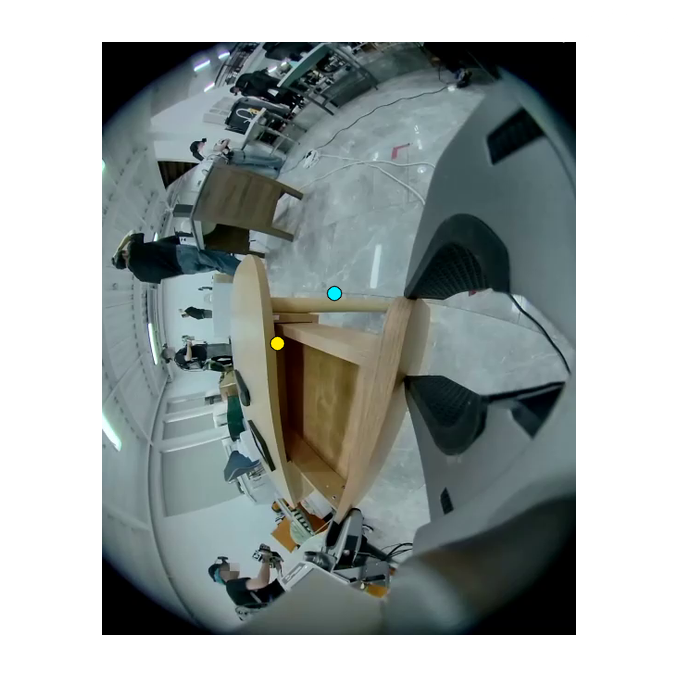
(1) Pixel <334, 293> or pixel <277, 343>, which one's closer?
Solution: pixel <277, 343>
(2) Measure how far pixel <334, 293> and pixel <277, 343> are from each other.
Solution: 495 mm
